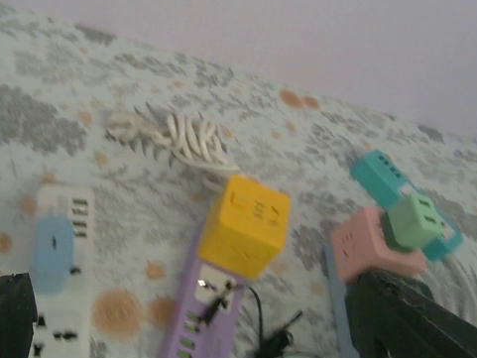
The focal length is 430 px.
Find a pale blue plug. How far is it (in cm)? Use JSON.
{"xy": [52, 261], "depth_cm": 29.2}
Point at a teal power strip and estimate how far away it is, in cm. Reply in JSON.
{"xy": [376, 173], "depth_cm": 57.4}
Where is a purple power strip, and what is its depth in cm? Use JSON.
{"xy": [195, 353], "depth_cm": 33.0}
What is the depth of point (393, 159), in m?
0.667
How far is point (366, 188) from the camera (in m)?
0.588
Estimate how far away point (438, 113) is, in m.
0.755
